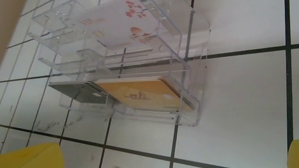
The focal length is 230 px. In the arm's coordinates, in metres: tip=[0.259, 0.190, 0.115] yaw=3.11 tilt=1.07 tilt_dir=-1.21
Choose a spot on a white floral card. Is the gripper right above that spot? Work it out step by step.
White floral card: pixel (118, 21)
Going straight down, the gripper lands at: (258, 167)
Error right in the image ≈ -0.071 m
Error up in the image ≈ 0.114 m
Image right, in the arm's axes = (cos(yaw), sin(yaw)) = (cos(3.11), sin(3.11)) = (-1.000, 0.032)
Image up, in the arm's axes = (-sin(yaw), cos(yaw)) = (-0.032, -1.000)
Move = error right * image right + error up * image up = -0.071 * (-1.000, 0.032) + 0.114 * (-0.032, -1.000) = (0.067, -0.116) m
Goal = tip + move = (0.259, 0.190) + (0.067, -0.116) = (0.326, 0.074) m
Distance to move = sqrt(0.067^2 + (-0.116)^2) = 0.134 m
Lined up (within 0.02 m)? 0.134 >= 0.02, so no
